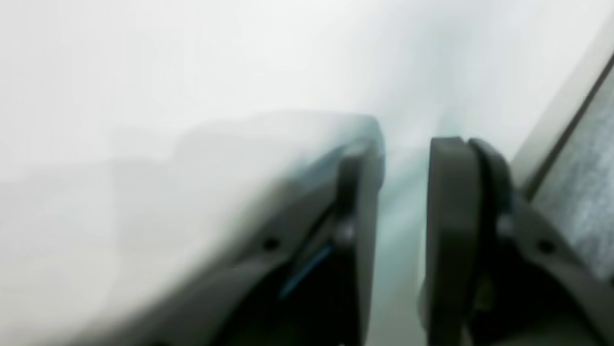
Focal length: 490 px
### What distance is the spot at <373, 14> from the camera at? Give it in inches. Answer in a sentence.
The estimated depth of the spot at <373, 14> from the camera is 4.7 in.

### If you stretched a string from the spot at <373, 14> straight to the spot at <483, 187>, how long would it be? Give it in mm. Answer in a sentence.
distance from the spot at <373, 14> to the spot at <483, 187> is roughly 53 mm

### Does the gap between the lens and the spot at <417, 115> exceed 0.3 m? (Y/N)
N

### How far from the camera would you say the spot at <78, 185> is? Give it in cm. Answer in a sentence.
From where the picture was taken, the spot at <78, 185> is about 12.3 cm away.

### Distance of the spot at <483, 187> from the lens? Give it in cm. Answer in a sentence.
From the viewpoint of this photo, the spot at <483, 187> is 9.2 cm away.

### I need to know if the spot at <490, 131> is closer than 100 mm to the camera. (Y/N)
N

